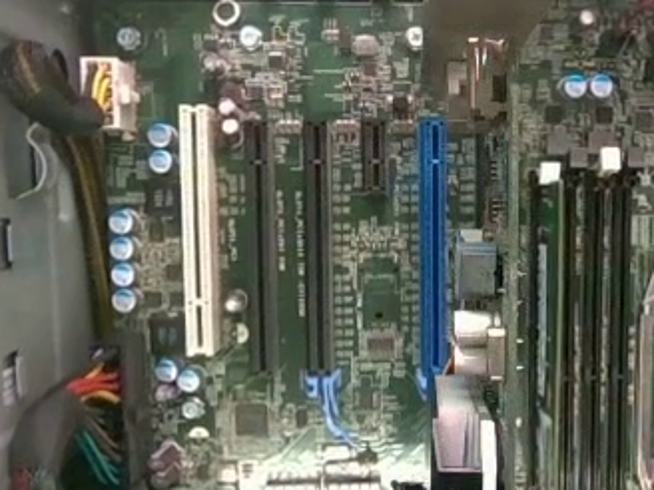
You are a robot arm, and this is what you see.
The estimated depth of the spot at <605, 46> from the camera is 10.4 inches.
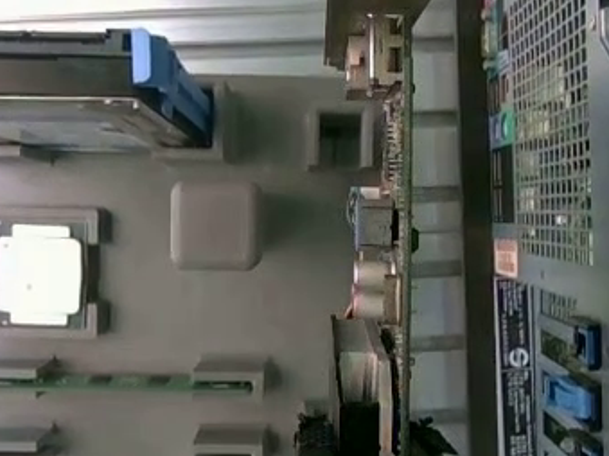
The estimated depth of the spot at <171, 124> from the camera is 10.5 inches.
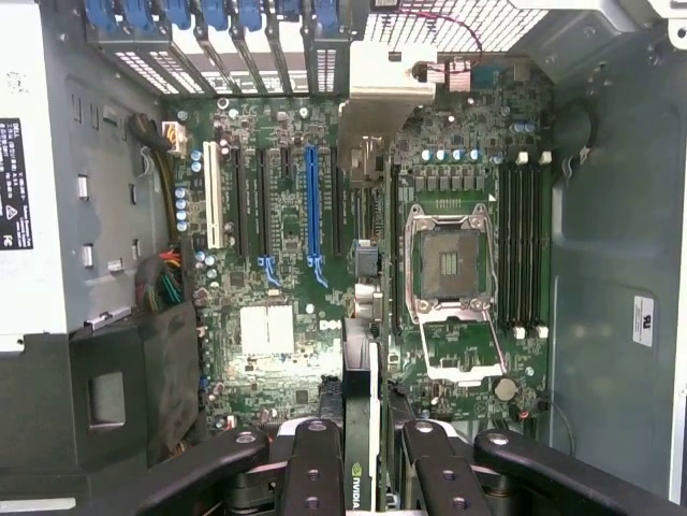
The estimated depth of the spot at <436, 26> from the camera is 10.7 inches.
